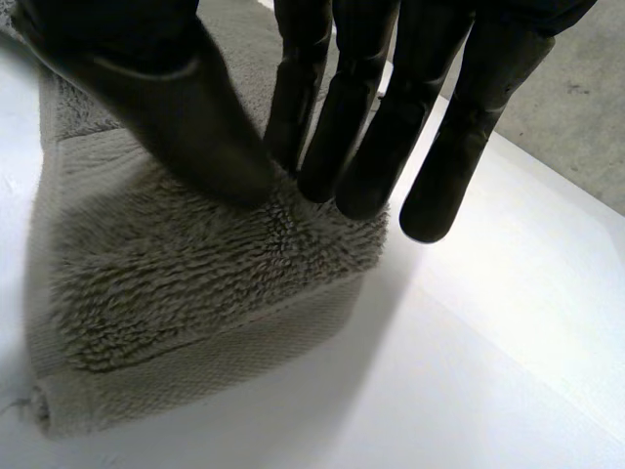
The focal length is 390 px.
1. distance the surface at <609, 153> and the surface at <609, 51>
Around 14.2 cm, point to point.
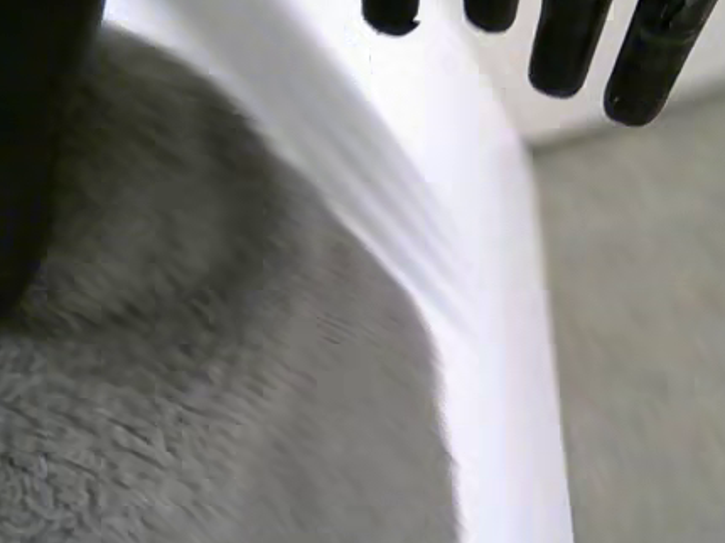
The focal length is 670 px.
2. distance the surface at <599, 319> and the surface at <528, 346>
Around 10.3 cm, point to point.
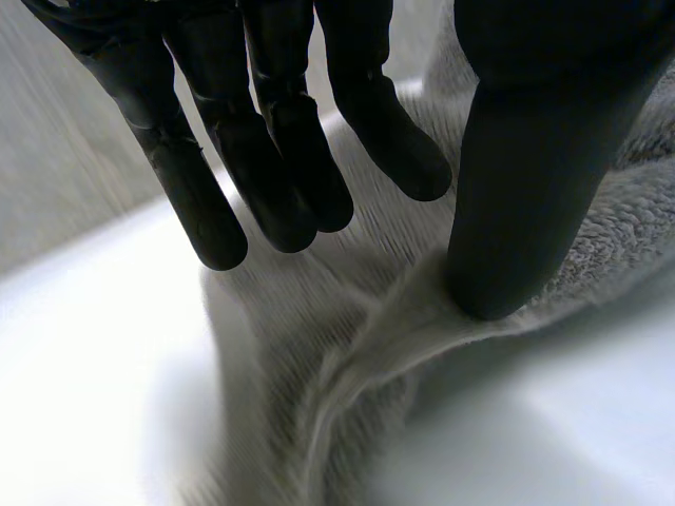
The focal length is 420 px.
3. distance the surface at <16, 166> and the surface at <112, 156>
Around 12.2 cm, point to point.
